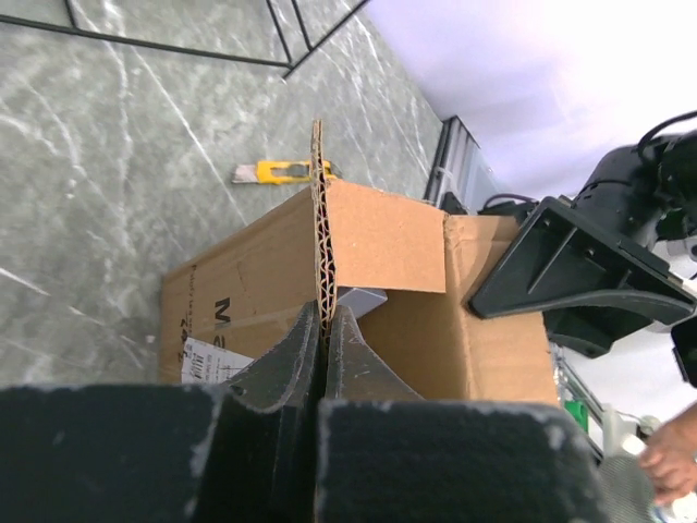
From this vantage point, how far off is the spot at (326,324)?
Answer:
5.0 in
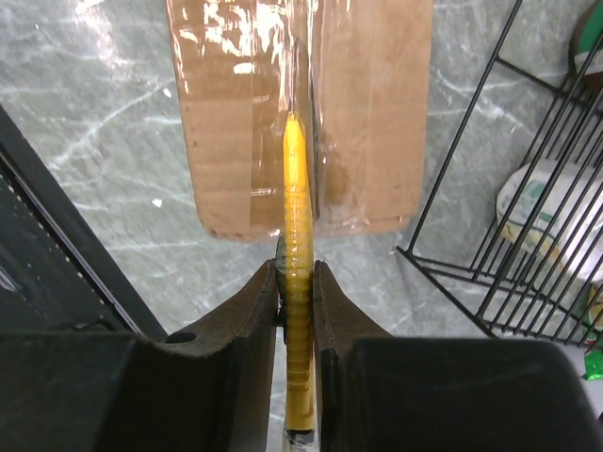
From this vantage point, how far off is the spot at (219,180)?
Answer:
5.9 in
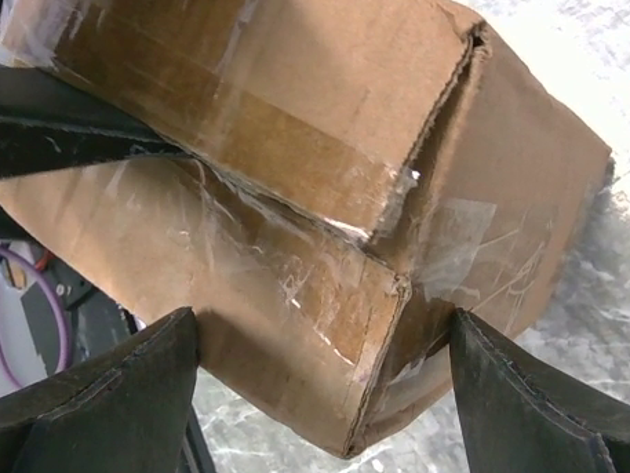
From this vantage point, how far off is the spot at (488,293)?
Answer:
6.1 in
